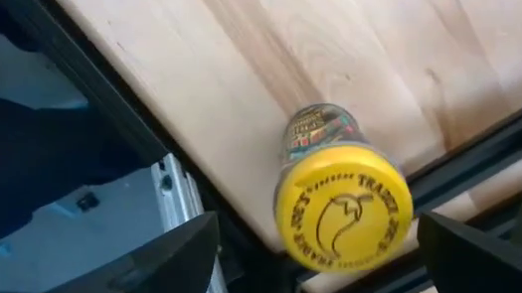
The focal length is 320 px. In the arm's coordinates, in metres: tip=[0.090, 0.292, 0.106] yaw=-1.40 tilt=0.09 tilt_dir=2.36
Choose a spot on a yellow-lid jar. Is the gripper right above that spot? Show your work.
Yellow-lid jar: at (344, 216)
Spot straight below the gripper: (325, 218)
Offset right in the image ≈ 0.006 m
Offset up in the image ≈ 0.001 m
Image right, in the arm's axes = (cos(yaw), sin(yaw)) = (cos(-1.40), sin(-1.40)) = (0.170, -0.985)
Image up, in the arm's axes = (-sin(yaw), cos(yaw)) = (0.985, 0.170)
Move = offset right × image right + offset up × image up = 0.006 × (0.170, -0.985) + 0.001 × (0.985, 0.170) = (0.002, -0.006) m
New position = tip + move = (0.090, 0.292) + (0.002, -0.006) = (0.092, 0.286) m
Length of the move = √(0.002² + (-0.006)²) = 0.006 m
Lined up (within 0.02 m)? 0.006 < 0.02, so yes
